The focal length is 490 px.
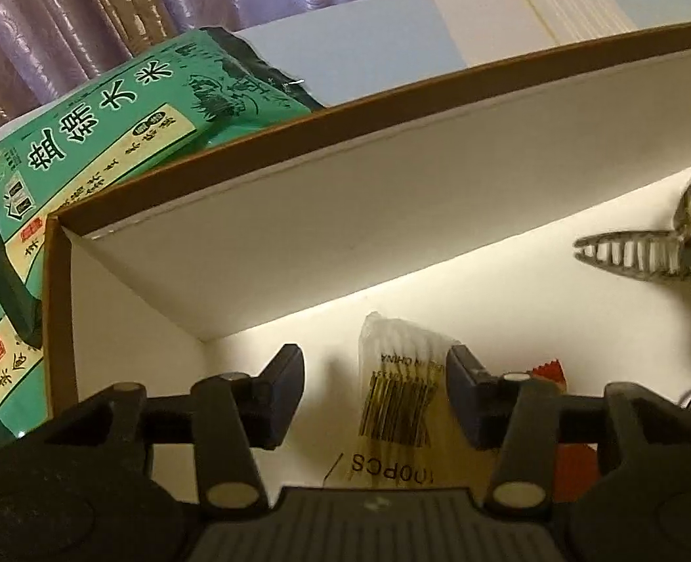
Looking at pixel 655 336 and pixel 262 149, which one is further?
pixel 655 336

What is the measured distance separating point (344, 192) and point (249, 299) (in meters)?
0.072

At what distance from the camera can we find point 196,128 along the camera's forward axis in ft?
0.756

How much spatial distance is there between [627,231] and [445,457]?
0.479 feet

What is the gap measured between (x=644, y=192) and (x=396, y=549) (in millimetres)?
241

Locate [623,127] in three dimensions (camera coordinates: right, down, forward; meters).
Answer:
(0.109, -0.059, 0.163)

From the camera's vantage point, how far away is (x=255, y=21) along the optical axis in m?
1.181

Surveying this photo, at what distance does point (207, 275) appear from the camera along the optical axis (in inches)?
6.79

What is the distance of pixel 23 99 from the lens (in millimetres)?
1072

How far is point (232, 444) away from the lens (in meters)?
0.078

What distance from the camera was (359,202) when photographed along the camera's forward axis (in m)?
0.159

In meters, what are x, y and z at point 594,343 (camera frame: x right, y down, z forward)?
(0.112, 0.030, 0.200)

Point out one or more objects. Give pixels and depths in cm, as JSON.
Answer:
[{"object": "clip", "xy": [649, 256], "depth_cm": 20.6}, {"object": "white cardboard box", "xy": [321, 187], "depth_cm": 14.5}]

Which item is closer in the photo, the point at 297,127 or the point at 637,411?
the point at 637,411

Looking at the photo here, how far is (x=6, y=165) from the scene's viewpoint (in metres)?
0.236

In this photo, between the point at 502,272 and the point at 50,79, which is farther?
the point at 50,79

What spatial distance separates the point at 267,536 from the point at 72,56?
4.316 feet

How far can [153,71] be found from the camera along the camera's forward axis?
26.1 cm
